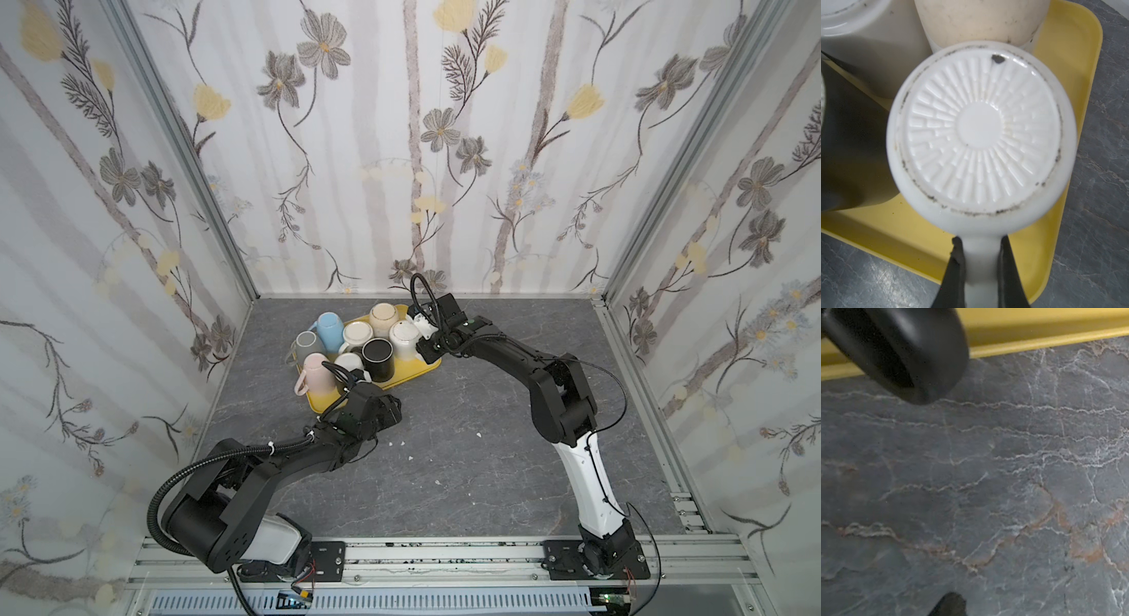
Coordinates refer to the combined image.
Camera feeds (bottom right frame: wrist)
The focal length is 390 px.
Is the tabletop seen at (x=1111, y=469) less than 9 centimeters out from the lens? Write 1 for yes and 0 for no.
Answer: 0
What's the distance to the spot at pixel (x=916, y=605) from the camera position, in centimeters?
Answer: 14.0
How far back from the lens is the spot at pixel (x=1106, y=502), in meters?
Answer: 0.163
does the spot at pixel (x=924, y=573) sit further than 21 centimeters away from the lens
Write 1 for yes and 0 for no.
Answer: 0
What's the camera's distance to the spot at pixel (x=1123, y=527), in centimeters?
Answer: 16.5
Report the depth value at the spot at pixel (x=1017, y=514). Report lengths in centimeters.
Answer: 15.1
